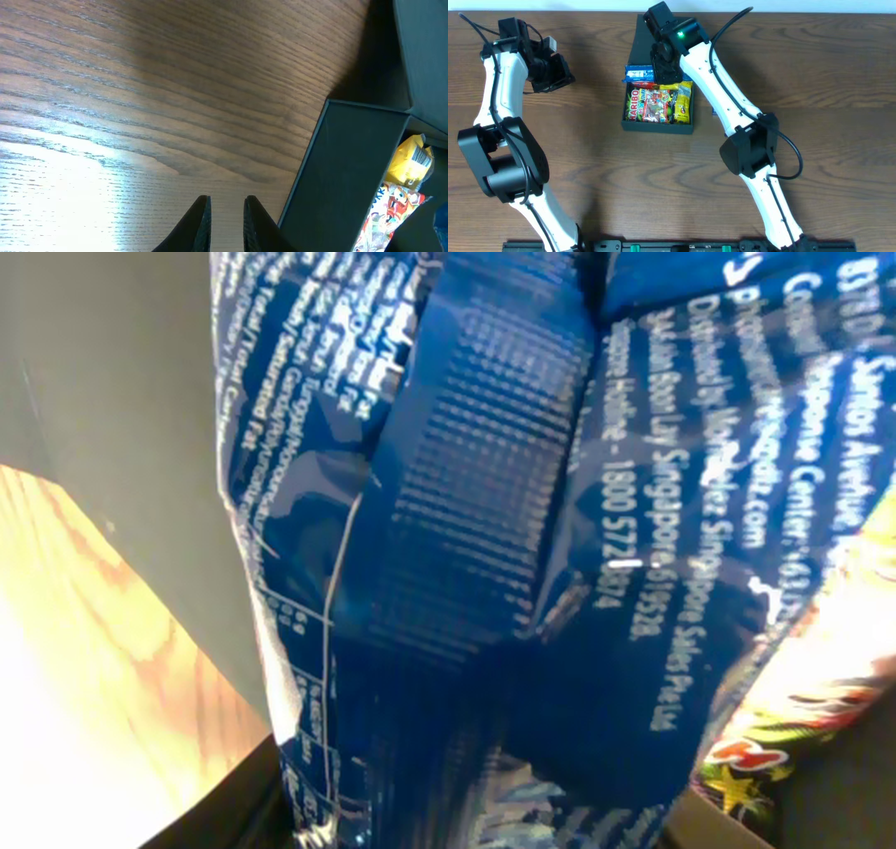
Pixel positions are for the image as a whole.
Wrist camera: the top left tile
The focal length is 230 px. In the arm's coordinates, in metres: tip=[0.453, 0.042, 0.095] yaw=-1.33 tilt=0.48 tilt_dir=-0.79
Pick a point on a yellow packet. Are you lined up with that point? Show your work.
Yellow packet: at (410, 161)
Spot straight below the gripper: (172, 141)
Gap right in the image ≈ 0.250 m
Gap up in the image ≈ -0.036 m
Image right, in the arm's axes = (cos(yaw), sin(yaw)) = (cos(-1.33), sin(-1.33)) = (0.238, -0.971)
Image up, in the arm's axes = (-sin(yaw), cos(yaw)) = (0.971, 0.238)
Move = gap right × image right + gap up × image up = 0.250 × (0.238, -0.971) + (-0.036) × (0.971, 0.238) = (0.025, -0.251) m
Target = tip + move = (0.453, 0.042) + (0.025, -0.251) = (0.478, -0.209) m
Distance to move = √(0.025² + (-0.251)²) = 0.252 m
Lined up (within 0.02 m)? 0.252 ≥ 0.02, so no
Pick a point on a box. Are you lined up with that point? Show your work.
Box: at (343, 168)
Spot straight below the gripper: (172, 141)
Gap right in the image ≈ 0.146 m
Gap up in the image ≈ -0.029 m
Image right, in the arm's axes = (cos(yaw), sin(yaw)) = (cos(-1.33), sin(-1.33)) = (0.238, -0.971)
Image up, in the arm's axes = (-sin(yaw), cos(yaw)) = (0.971, 0.238)
Move = gap right × image right + gap up × image up = 0.146 × (0.238, -0.971) + (-0.029) × (0.971, 0.238) = (0.007, -0.149) m
Target = tip + move = (0.453, 0.042) + (0.007, -0.149) = (0.460, -0.107) m
Distance to move = √(0.007² + (-0.149)²) = 0.149 m
Lined up (within 0.02 m)? 0.149 ≥ 0.02, so no
